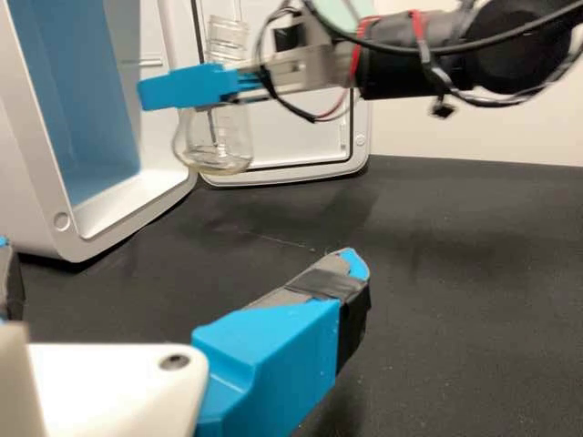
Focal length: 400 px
> What's the depth of point x=482, y=320 in this frame?
~32.0 cm
> Of point x=398, y=286 and the white box at x=109, y=214, is the latter farther from the camera?
yes
> What margin of depth does point x=414, y=137 have over point x=432, y=422?
~43.4 cm
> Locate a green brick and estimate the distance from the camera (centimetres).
no green brick in this image
